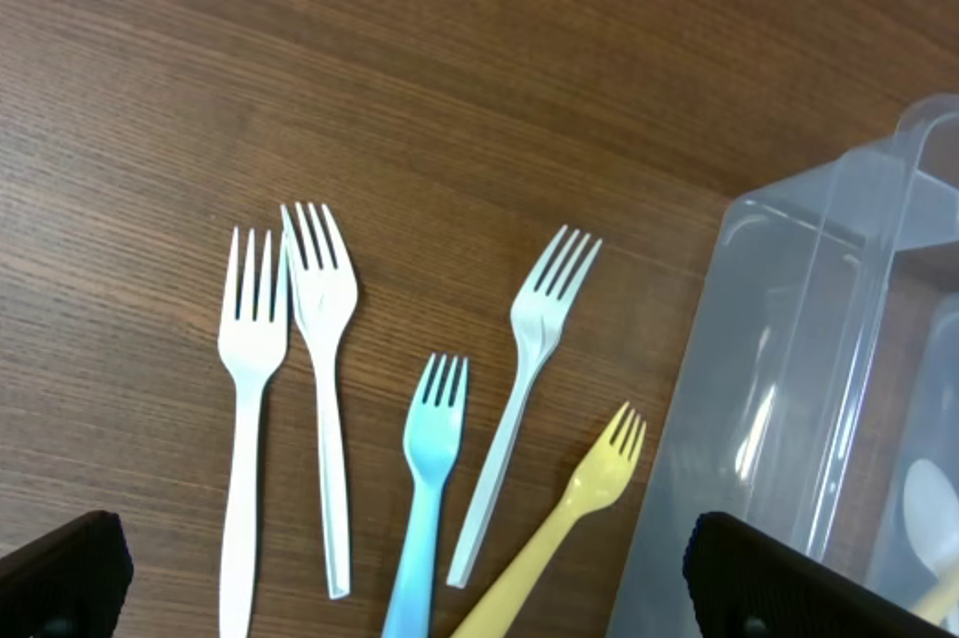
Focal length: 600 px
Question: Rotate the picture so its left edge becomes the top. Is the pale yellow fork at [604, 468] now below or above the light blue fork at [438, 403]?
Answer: below

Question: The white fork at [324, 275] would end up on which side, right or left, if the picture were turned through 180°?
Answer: right

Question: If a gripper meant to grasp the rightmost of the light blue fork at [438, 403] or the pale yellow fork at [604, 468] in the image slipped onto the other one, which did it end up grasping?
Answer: the light blue fork

